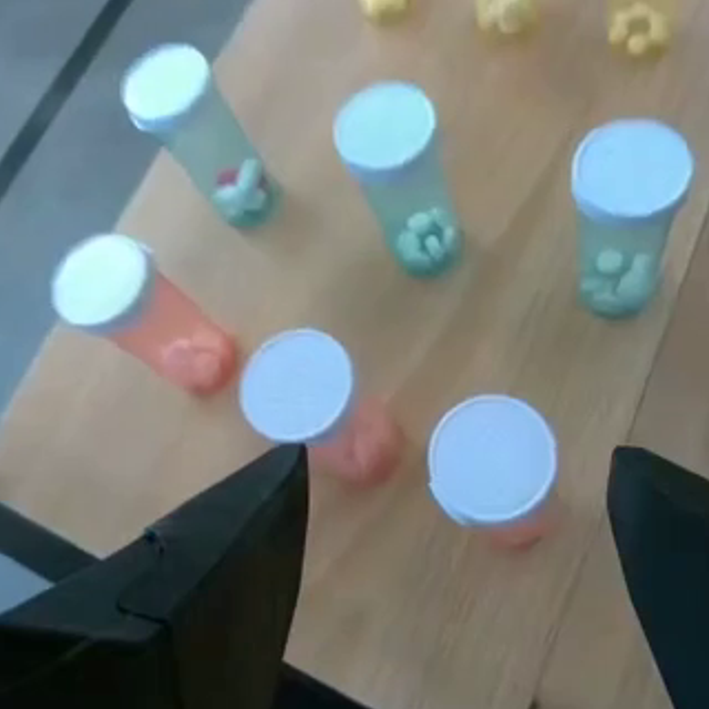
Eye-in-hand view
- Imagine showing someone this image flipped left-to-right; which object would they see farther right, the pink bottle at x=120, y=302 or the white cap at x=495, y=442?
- the pink bottle
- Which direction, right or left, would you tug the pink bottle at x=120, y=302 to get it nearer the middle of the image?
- right
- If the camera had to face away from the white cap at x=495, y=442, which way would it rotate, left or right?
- left
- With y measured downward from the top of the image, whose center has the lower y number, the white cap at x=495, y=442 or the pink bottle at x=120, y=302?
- the pink bottle
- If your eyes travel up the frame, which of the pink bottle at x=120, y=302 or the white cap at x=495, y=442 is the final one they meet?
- the pink bottle
